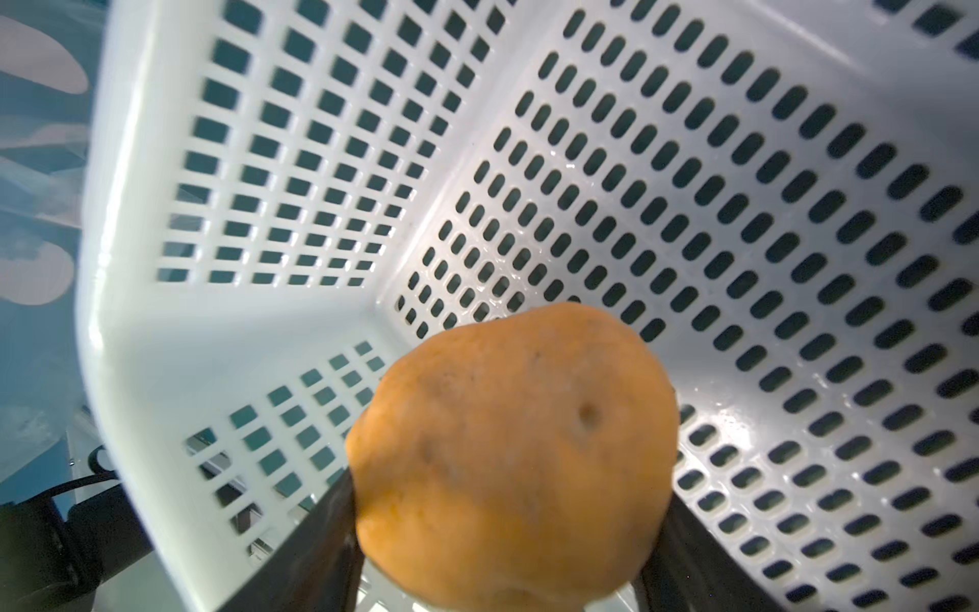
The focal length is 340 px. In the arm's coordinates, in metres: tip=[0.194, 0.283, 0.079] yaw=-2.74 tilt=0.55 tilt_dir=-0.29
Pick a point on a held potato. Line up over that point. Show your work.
Held potato: pixel (514, 451)
Spot straight below the gripper: (490, 487)
Gap right in the image ~ 0.014 m
Gap up in the image ~ 0.023 m
Image right, in the arm's axes = (cos(yaw), sin(yaw)) = (cos(-2.74), sin(-2.74)) = (-0.920, -0.391)
Image up, in the arm's axes = (-sin(yaw), cos(yaw)) = (0.391, -0.920)
Move = gap right * image right + gap up * image up = 0.014 * (-0.920, -0.391) + 0.023 * (0.391, -0.920) = (-0.004, -0.027) m
New position = tip + move = (0.194, 0.283) + (-0.004, -0.027) = (0.190, 0.256) m
Length of the move = sqrt((-0.004)**2 + (-0.027)**2) = 0.027 m
Lined up already (within 0.02 m)? 0.027 >= 0.02, so no
